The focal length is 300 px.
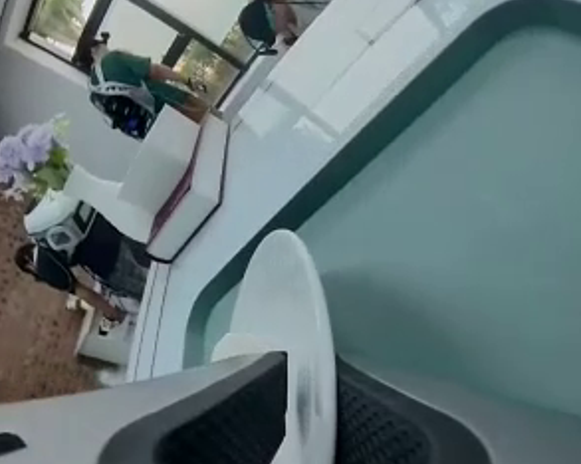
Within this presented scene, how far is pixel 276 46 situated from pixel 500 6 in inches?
55.96

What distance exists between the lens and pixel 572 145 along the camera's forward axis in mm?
89

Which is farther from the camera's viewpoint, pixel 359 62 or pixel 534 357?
pixel 359 62

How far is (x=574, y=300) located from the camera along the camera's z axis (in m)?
0.076

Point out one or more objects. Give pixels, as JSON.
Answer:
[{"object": "plate", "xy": [290, 351]}]

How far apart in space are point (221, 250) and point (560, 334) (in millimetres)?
298

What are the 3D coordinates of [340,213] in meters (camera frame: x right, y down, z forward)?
(0.032, -0.012, 0.189)

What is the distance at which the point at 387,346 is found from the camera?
0.128m

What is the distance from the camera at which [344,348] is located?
14.6cm

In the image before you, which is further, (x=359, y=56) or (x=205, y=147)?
(x=205, y=147)

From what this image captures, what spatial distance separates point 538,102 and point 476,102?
0.033 meters

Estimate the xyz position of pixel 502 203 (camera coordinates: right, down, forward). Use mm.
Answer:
(88, -11, 108)

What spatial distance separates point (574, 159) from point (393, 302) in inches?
3.89

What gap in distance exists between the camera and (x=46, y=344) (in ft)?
7.070

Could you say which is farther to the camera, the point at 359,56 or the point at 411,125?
the point at 359,56

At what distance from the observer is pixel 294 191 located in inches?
8.18

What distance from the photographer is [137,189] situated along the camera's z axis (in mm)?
421

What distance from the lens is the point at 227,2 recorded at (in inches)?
91.18
